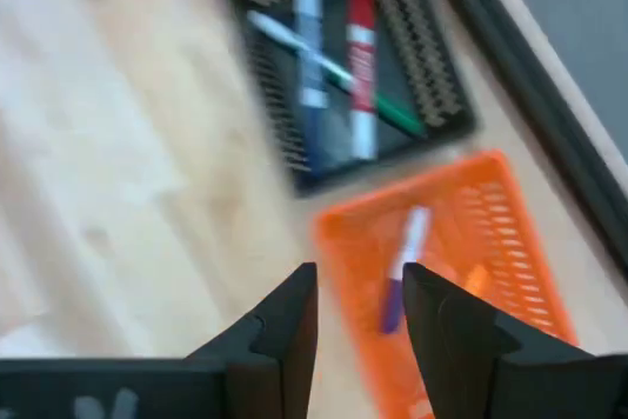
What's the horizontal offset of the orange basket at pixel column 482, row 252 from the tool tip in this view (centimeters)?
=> Right 9.6 cm
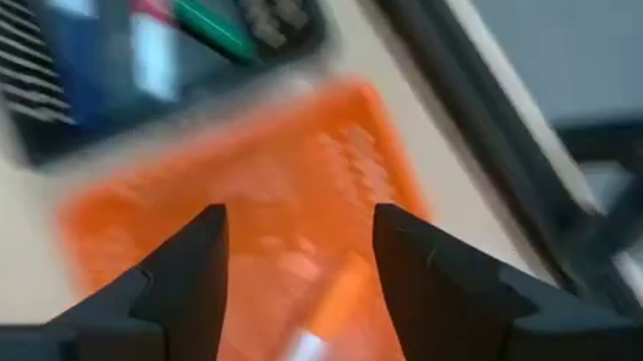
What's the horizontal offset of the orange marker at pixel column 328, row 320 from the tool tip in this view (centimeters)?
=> Right 2.1 cm
